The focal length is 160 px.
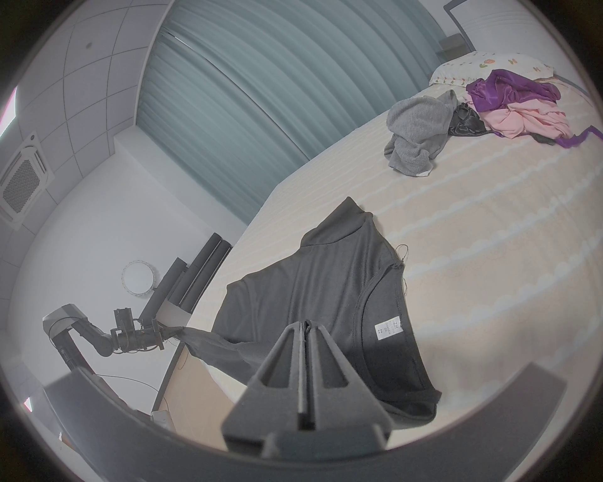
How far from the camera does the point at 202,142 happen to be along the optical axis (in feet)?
5.48

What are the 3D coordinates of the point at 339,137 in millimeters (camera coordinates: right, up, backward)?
(349, 953, -1334)

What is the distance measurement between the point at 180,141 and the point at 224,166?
30.26 inches

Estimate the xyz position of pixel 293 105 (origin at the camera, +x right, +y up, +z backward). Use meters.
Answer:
(-0.074, 1.220, -1.207)

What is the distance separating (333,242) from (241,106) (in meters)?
1.77

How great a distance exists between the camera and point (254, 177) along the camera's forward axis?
1946mm

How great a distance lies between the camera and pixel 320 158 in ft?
3.48

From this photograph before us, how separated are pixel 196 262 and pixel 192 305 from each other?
1.902ft

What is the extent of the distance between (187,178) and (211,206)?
1.922 ft

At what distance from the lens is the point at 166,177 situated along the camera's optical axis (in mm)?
1860

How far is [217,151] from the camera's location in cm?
174.5

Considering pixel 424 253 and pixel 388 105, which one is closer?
pixel 424 253

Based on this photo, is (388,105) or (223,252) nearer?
(388,105)

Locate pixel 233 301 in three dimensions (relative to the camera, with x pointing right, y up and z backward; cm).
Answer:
(-22.7, -20.2, -49.9)

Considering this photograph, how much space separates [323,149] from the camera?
57.42 inches

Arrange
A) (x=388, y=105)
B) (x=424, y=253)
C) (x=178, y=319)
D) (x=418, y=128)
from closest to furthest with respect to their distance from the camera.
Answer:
(x=424, y=253), (x=418, y=128), (x=388, y=105), (x=178, y=319)

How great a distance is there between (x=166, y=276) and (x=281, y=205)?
1.96 metres

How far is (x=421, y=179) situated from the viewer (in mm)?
274

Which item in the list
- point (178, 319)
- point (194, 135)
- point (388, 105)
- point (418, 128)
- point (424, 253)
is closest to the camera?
point (424, 253)

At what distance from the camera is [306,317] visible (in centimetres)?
26.2

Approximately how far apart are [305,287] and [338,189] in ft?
1.14

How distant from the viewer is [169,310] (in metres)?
1.77

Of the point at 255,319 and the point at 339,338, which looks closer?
the point at 339,338
